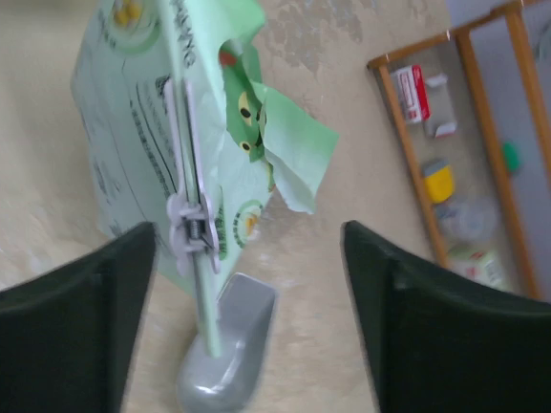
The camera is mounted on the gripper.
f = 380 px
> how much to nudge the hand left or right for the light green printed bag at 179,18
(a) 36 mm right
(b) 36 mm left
(b) 36 mm left
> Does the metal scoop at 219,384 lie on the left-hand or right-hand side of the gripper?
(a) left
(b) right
(a) left
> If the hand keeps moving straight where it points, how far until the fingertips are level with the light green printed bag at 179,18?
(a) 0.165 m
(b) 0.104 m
(b) 0.104 m
